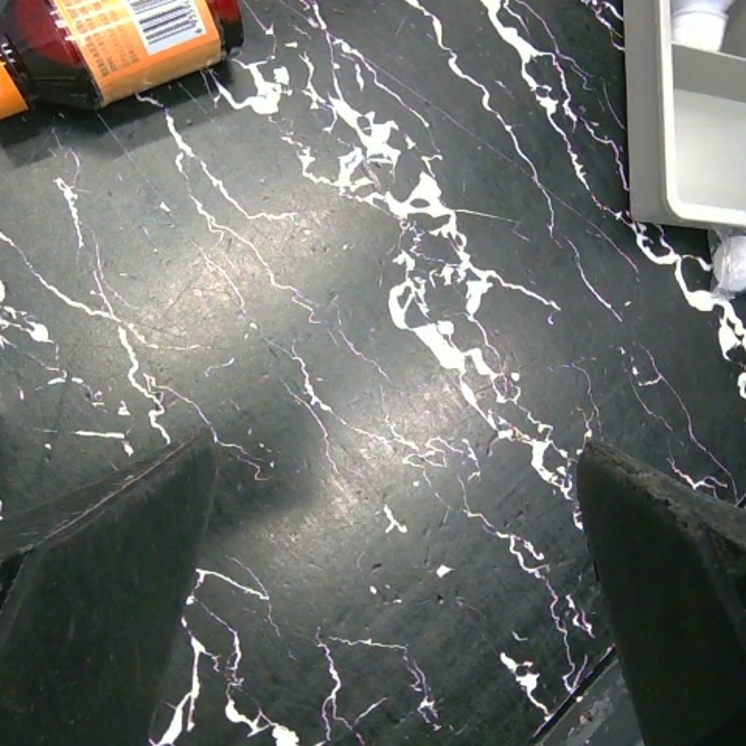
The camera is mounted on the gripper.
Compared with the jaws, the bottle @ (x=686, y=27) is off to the right.
